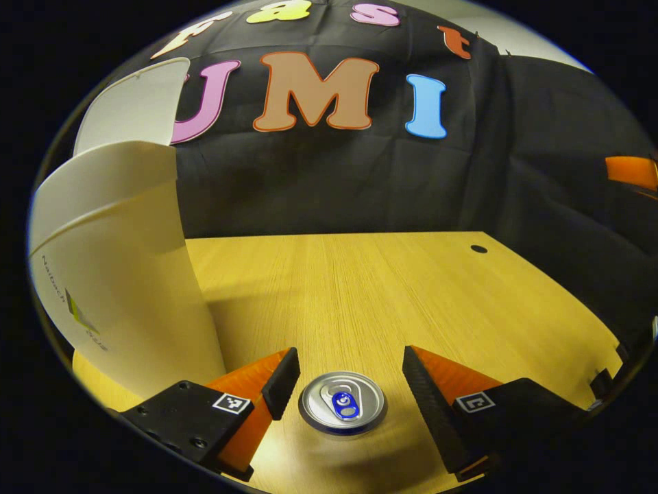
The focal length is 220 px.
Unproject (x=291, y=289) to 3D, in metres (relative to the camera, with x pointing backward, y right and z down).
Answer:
(-0.387, -0.070, 0.087)

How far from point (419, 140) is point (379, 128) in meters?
0.14

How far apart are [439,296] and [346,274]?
194 millimetres

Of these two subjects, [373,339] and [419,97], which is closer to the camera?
[373,339]

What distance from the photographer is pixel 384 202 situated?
2.190 feet

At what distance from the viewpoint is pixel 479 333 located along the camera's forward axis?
27.4cm

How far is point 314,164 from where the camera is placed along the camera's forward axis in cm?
56.8

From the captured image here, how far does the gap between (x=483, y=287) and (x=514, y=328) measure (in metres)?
0.14

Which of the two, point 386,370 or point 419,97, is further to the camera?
point 419,97

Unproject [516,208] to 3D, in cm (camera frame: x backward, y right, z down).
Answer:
(-56.1, 67.7, -16.4)

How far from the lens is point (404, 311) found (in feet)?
1.10

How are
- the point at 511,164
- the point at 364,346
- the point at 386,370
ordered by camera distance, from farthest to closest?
the point at 511,164 → the point at 364,346 → the point at 386,370

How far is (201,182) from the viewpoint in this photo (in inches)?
20.62

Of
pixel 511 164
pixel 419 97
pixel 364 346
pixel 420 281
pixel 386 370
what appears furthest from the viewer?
pixel 511 164

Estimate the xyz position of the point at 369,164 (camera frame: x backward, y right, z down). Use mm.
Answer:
(-588, 115, -277)

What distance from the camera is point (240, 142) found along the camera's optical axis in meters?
0.49

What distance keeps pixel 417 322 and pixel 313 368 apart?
7.30 inches

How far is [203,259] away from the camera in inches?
19.00

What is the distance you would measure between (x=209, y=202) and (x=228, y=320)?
0.43 m

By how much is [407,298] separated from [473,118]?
0.72m

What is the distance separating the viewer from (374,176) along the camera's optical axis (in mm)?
612

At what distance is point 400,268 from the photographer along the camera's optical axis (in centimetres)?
45.7

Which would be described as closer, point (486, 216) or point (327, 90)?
point (327, 90)
